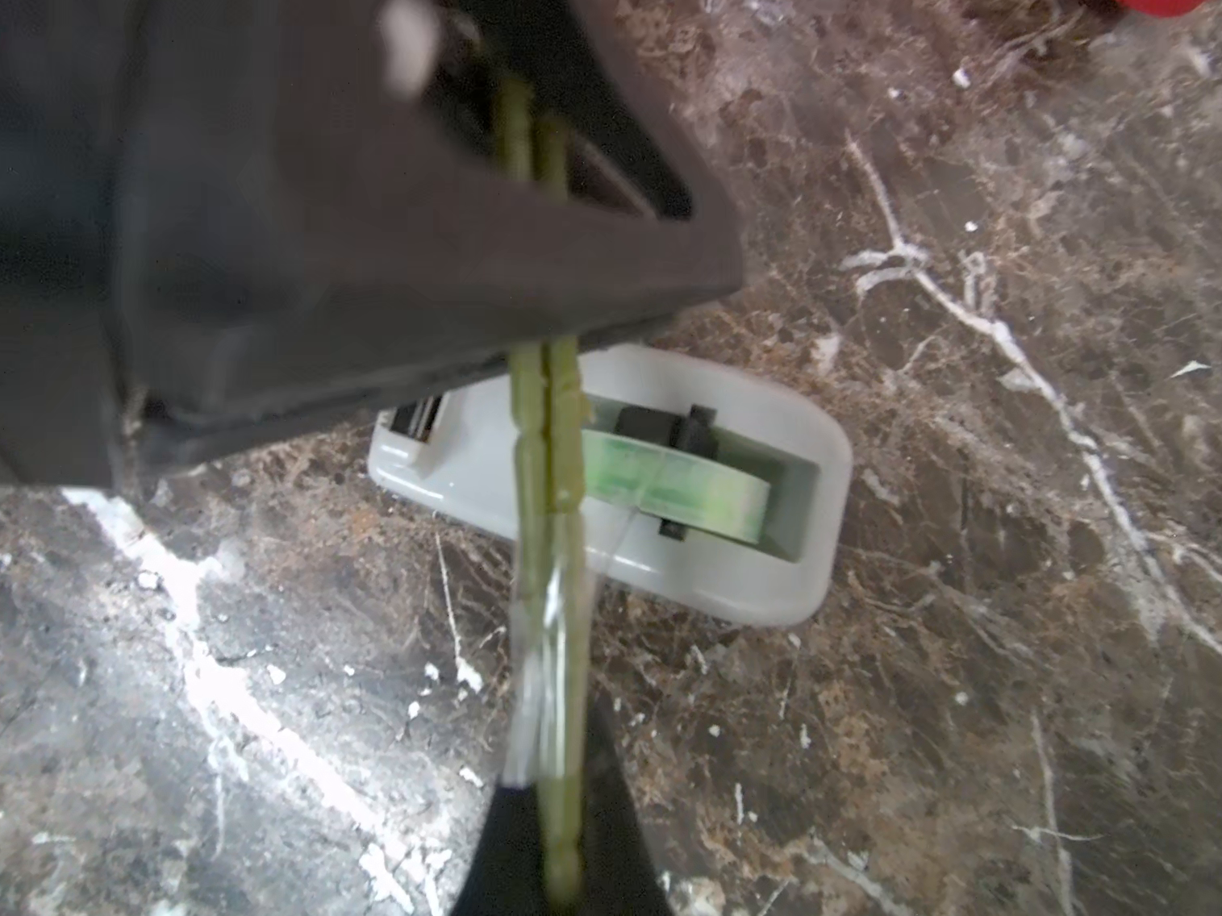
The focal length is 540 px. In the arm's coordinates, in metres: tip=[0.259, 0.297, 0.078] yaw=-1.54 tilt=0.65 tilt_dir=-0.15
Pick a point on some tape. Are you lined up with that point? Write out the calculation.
Tape: pixel (640, 474)
Spot straight below the gripper: (531, 655)
Offset right in the image ≈ 0.017 m
Offset up in the image ≈ 0.044 m
Image right, in the arm's axes = (cos(yaw), sin(yaw)) = (cos(-1.54), sin(-1.54)) = (0.031, -1.000)
Image up, in the arm's axes = (-sin(yaw), cos(yaw)) = (1.000, 0.031)
Move = offset right · image right + offset up · image up = 0.017 · (0.031, -1.000) + 0.044 · (1.000, 0.031) = (0.045, -0.016) m
New position = tip + move = (0.259, 0.297) + (0.045, -0.016) = (0.304, 0.281) m
Distance to move = √(0.045² + (-0.016)²) = 0.048 m
Lined up (within 0.02 m)? 0.048 ≥ 0.02, so no
